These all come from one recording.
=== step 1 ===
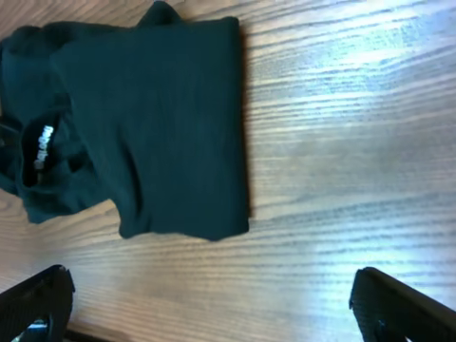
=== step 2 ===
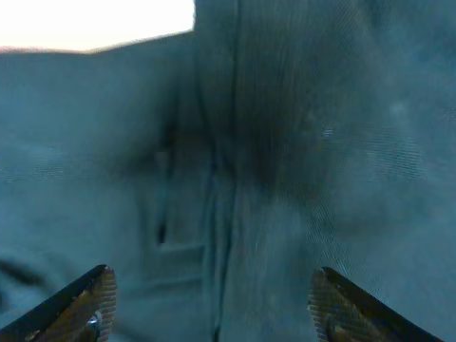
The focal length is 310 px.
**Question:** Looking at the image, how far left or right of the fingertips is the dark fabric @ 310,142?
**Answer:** right: 4.4cm

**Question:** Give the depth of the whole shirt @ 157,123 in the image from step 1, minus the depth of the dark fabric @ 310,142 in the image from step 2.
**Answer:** 13.7cm

